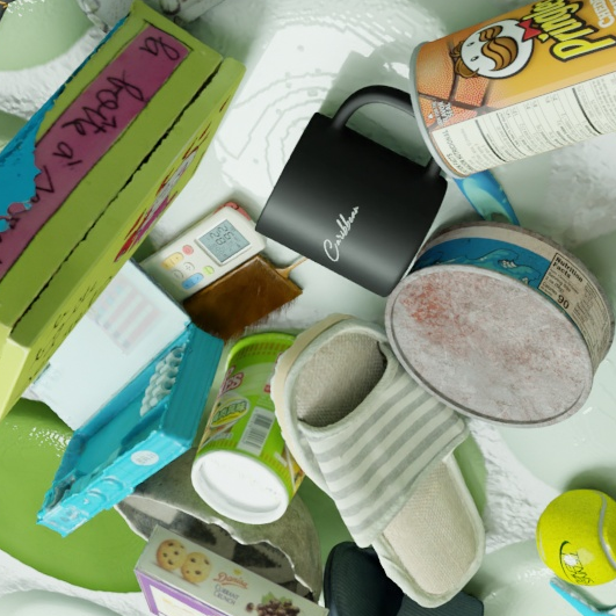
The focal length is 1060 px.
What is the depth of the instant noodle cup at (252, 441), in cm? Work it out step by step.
Opposite edges: (290, 333), (232, 520)
Real size ~ 13.8 cm
Size in pixels = sqrt((290 - 232)**2 + (520 - 333)**2) = 196 px
Distance = focal length * real size / size in pixels = 1060 * 13.8 / 196 = 74.6 cm
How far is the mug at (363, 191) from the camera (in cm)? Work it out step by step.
Opposite edges: (408, 95), (320, 264)
Real size ~ 11.0 cm
Size in pixels = sqrt((408 - 320)**2 + (264 - 95)**2) = 191 px
Distance = focal length * real size / size in pixels = 1060 * 11.0 / 191 = 61.0 cm
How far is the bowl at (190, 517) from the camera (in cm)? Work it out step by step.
Opposite edges: (116, 505), (322, 582)
Real size ~ 17.3 cm
Size in pixels = sqrt((322 - 116)**2 + (582 - 505)**2) = 220 px
Distance = focal length * real size / size in pixels = 1060 * 17.3 / 220 = 83.4 cm
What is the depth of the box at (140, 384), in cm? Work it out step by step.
Opposite edges: (194, 326), (38, 523)
Real size ~ 18.9 cm
Size in pixels = sqrt((194 - 38)**2 + (523 - 326)**2) = 251 px
Distance = focal length * real size / size in pixels = 1060 * 18.9 / 251 = 79.8 cm
